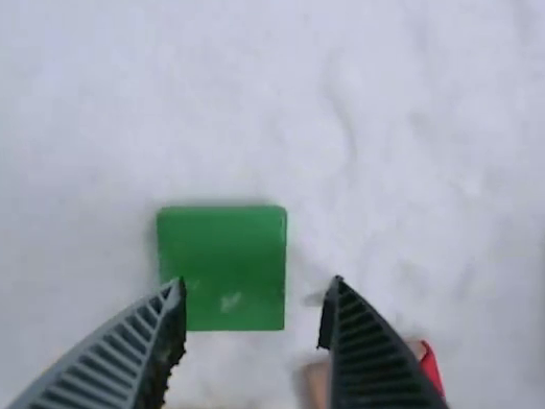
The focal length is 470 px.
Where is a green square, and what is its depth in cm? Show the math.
Location: (222, 266)
Endpoints: (158, 267), (285, 267)
Size in pixels = 285 - 158 = 127 px
True size ≈ 3.7 cm
Depth = focal length × true size / size in pixels = 470 × 3.7 / 127 = 13.7 cm
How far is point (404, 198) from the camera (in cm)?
13.6
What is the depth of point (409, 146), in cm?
13.3
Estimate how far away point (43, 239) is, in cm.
14.3
